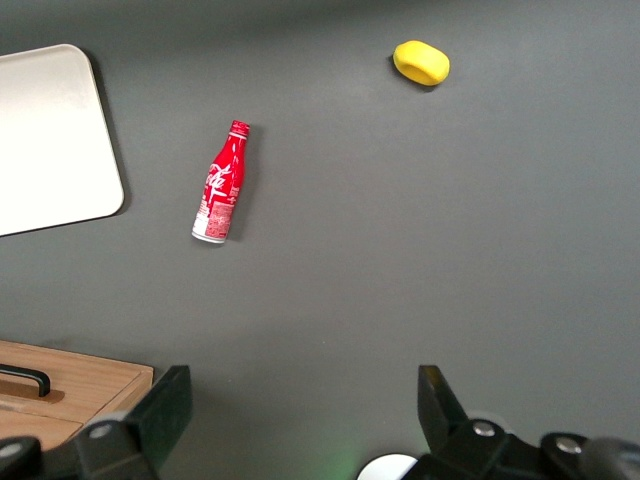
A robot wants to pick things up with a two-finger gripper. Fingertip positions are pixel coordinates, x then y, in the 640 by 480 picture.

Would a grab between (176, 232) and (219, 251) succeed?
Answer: No

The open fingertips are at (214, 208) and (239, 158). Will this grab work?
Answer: No

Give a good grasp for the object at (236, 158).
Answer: [[205, 174], [248, 189]]

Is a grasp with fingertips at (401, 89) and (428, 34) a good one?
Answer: Yes

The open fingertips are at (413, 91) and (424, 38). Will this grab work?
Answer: Yes

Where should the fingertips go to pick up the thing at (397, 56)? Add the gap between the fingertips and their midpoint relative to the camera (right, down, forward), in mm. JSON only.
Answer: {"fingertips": [[406, 85], [432, 43]], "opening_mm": 72, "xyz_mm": [145, -267, 583]}

